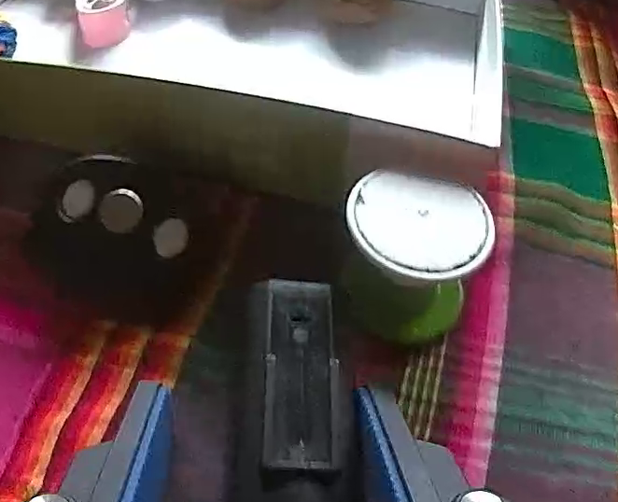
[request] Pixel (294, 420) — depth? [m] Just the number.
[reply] 0.10
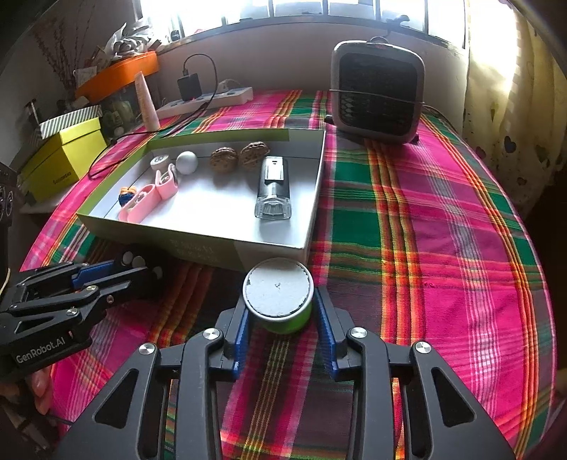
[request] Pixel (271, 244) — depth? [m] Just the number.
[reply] 0.11
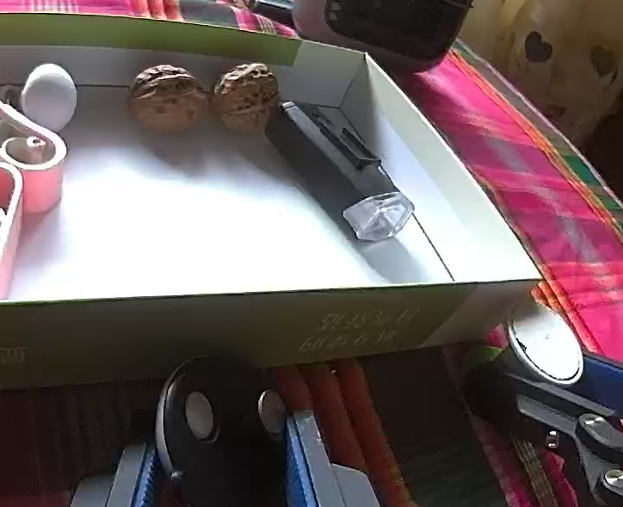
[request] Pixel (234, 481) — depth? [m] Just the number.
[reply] 0.10
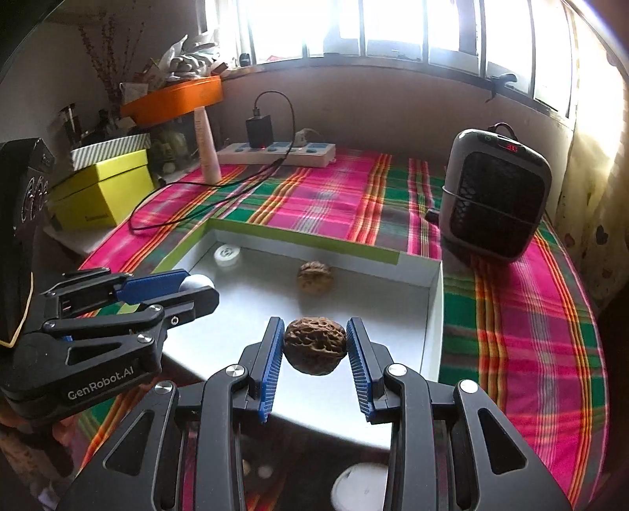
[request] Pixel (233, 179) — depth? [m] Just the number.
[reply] 0.41
